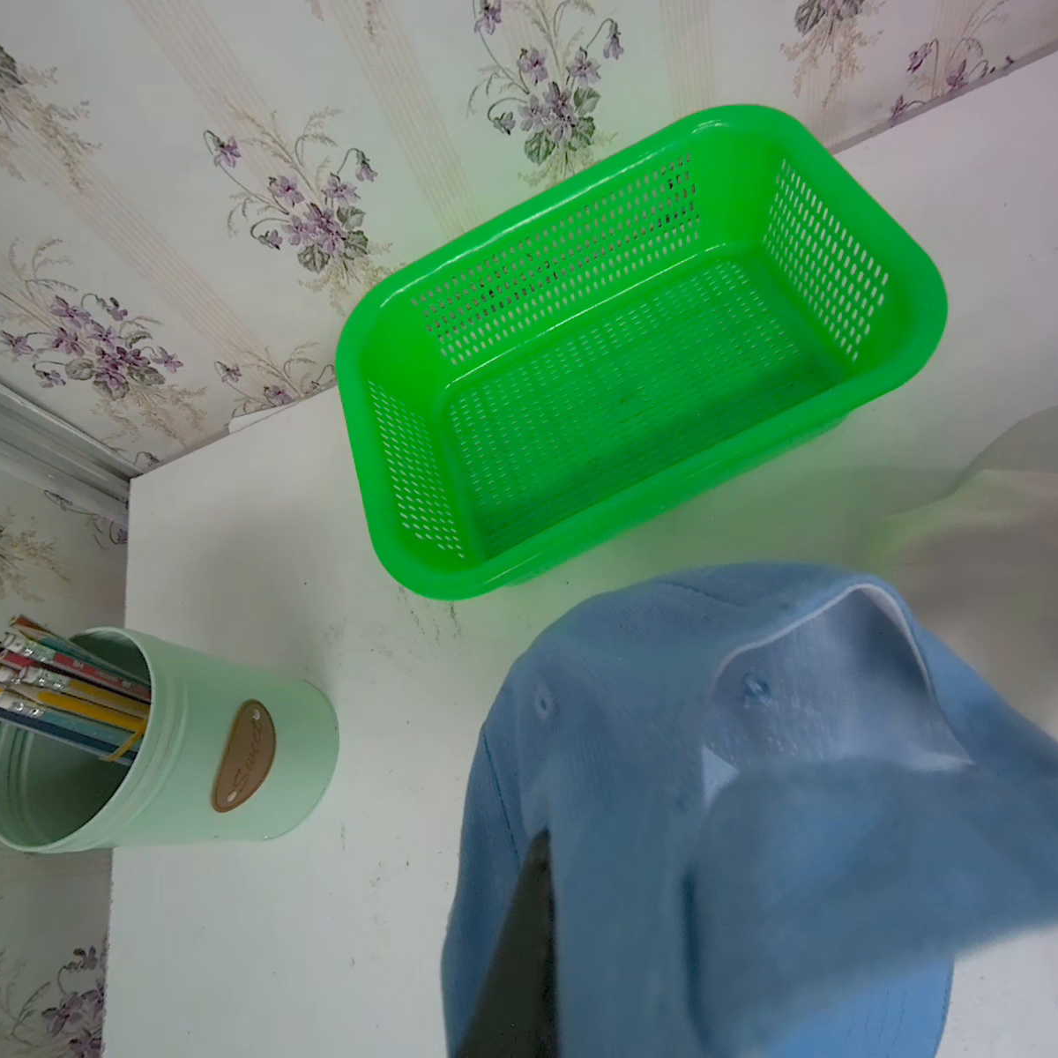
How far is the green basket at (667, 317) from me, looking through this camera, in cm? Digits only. 50.1
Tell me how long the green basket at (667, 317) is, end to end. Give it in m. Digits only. 0.373
